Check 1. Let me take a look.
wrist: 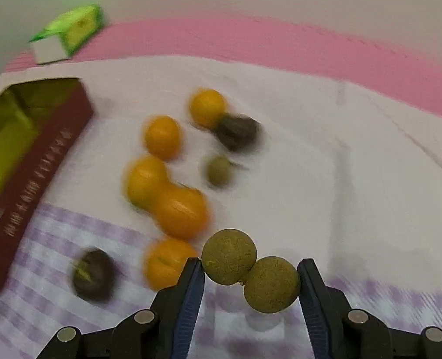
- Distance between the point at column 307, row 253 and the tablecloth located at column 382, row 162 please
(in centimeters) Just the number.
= 12.1
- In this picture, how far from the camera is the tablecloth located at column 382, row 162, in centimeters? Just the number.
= 21.9
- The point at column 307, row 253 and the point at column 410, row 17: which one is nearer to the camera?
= point at column 307, row 253
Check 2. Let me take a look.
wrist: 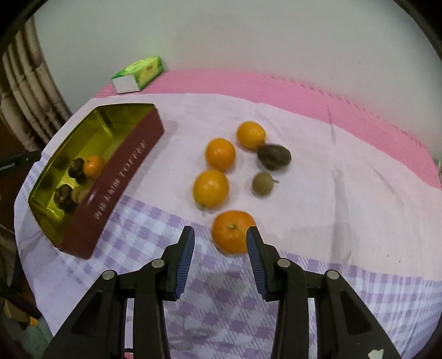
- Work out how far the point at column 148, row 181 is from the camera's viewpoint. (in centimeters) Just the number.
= 20.4
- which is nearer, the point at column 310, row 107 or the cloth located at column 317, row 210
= cloth located at column 317, row 210
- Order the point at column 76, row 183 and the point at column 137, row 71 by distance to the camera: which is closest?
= point at column 76, row 183
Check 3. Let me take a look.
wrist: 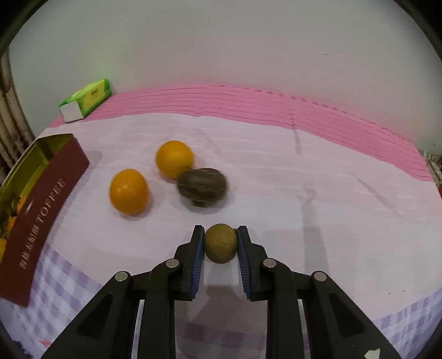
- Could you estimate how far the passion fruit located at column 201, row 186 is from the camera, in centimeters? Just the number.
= 12.3
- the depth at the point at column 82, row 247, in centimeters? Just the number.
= 11.2
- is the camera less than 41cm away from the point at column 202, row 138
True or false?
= True
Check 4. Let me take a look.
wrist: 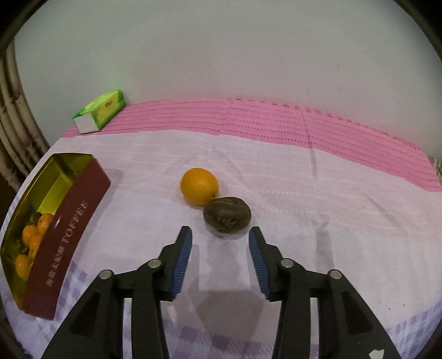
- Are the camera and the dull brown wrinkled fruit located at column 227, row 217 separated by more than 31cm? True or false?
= False
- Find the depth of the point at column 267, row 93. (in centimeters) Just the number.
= 31.1
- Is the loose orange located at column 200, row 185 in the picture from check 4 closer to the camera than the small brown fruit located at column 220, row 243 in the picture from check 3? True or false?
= False
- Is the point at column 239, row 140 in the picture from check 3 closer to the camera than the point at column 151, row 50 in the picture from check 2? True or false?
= True
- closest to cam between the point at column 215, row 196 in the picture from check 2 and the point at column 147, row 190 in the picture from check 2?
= point at column 215, row 196 in the picture from check 2
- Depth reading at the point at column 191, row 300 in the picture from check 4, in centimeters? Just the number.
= 11.6
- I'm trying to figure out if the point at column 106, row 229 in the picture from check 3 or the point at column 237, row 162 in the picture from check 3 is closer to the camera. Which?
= point at column 106, row 229 in the picture from check 3
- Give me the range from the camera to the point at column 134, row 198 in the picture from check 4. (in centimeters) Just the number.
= 18.6
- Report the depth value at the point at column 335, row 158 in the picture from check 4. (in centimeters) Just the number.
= 21.1
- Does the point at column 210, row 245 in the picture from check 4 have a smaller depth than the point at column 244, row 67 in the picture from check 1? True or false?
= True
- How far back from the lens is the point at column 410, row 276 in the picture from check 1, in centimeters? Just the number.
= 15.6
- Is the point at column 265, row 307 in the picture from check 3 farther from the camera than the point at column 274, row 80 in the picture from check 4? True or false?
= False
